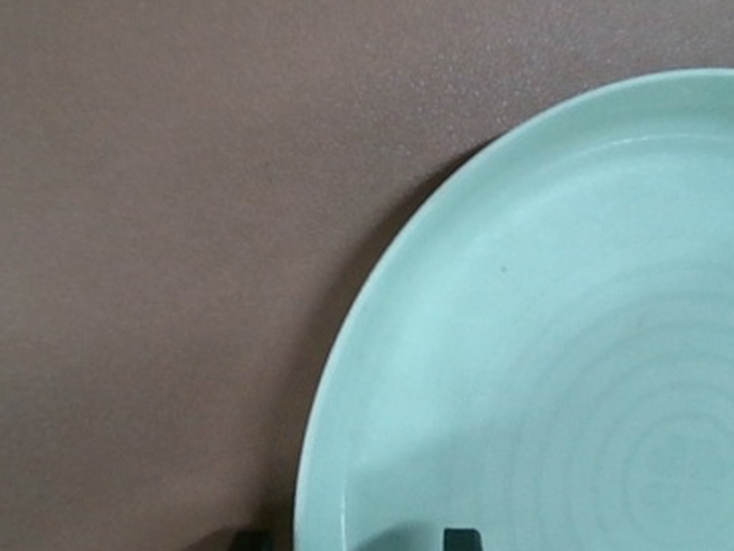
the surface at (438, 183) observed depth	0.168 m.
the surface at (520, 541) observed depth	0.172 m.
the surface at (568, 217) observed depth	0.172 m.
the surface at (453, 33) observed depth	0.168 m.
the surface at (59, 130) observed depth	0.155 m.
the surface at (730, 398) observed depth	0.181 m.
